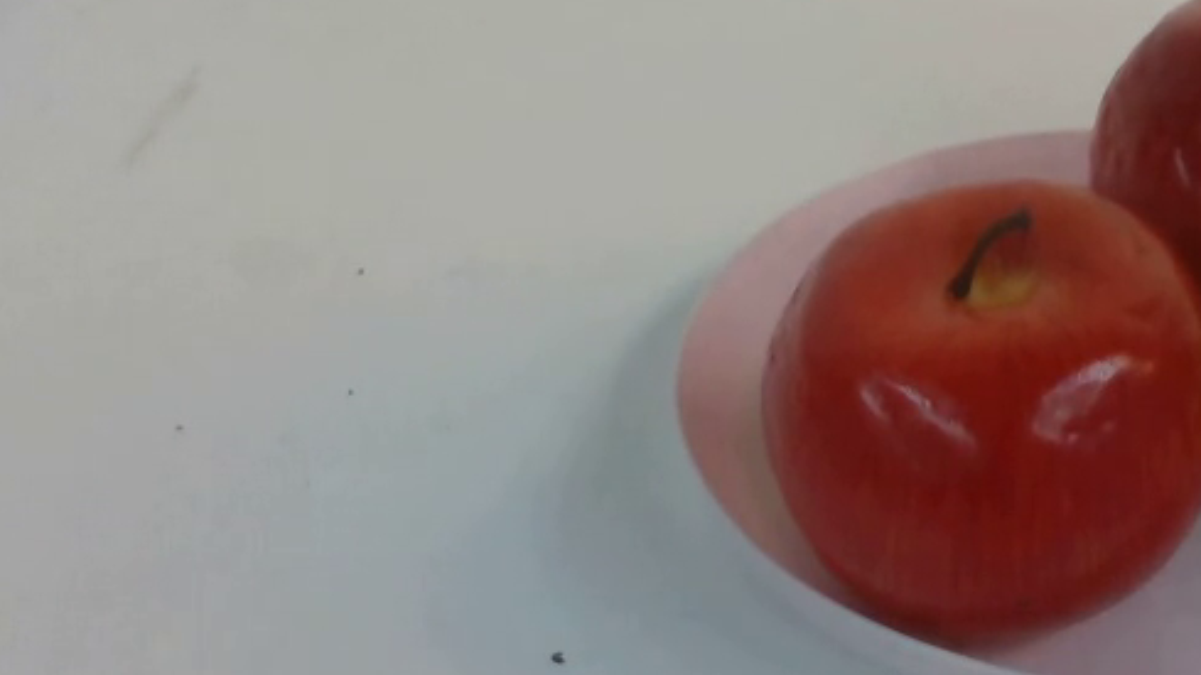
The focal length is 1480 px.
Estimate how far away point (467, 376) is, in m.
0.367
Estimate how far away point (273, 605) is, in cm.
31.6
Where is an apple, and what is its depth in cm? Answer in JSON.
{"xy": [993, 376], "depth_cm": 22.6}
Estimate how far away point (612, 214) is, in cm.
41.5
